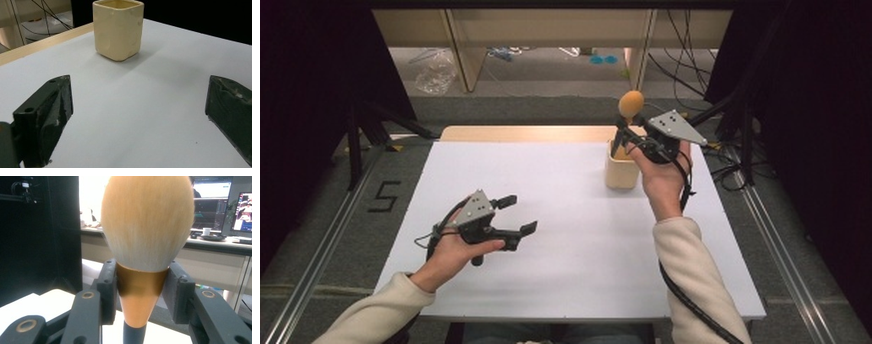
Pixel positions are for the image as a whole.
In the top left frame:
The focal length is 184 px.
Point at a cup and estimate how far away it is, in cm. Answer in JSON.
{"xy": [118, 28], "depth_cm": 34.3}
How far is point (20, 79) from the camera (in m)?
0.325
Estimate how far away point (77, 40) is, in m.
0.467
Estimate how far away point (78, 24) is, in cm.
152.3
